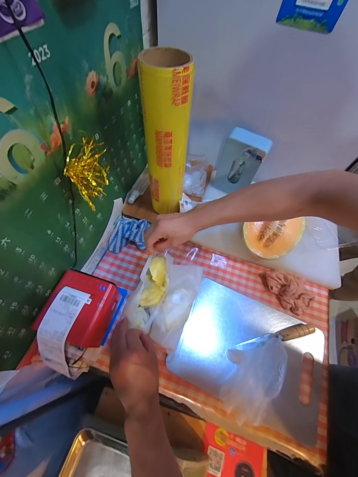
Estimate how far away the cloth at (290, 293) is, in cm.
53.0
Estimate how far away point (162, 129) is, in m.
0.41
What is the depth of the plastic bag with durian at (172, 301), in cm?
44.9
